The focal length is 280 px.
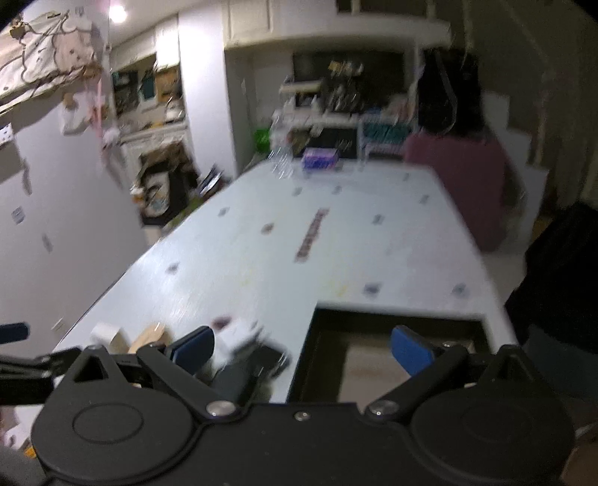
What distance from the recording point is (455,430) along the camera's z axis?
0.043 metres

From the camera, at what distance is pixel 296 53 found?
1.932 m

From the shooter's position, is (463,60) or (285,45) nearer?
(463,60)

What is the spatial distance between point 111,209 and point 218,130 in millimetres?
1264

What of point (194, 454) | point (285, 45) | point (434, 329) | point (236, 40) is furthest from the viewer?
point (285, 45)

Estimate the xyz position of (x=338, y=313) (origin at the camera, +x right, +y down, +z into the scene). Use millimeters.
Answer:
(36, 60, 304)

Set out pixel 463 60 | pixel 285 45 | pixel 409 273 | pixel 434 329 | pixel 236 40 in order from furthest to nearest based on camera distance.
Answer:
pixel 285 45
pixel 236 40
pixel 463 60
pixel 409 273
pixel 434 329

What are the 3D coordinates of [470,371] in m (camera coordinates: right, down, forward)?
(0.055, 0.038, 0.076)

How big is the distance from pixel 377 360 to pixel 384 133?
186.2 centimetres

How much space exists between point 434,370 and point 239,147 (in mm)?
2404

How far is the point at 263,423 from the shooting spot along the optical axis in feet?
0.164

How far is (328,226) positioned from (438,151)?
137.3 centimetres

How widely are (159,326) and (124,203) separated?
4.141 ft

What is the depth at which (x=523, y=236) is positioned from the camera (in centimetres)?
181.8

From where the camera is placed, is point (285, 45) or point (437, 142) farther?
point (285, 45)

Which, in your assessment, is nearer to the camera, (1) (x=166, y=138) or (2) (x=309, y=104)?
(2) (x=309, y=104)

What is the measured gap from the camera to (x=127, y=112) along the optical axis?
2626 millimetres

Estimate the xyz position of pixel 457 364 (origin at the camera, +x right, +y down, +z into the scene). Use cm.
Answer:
(4.6, 3.2, 7.0)

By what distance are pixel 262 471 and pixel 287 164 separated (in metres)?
0.961

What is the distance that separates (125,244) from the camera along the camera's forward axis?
4.181 ft

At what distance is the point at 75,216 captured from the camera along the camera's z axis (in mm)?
926

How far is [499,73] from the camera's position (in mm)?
1258

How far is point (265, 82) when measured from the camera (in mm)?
2193
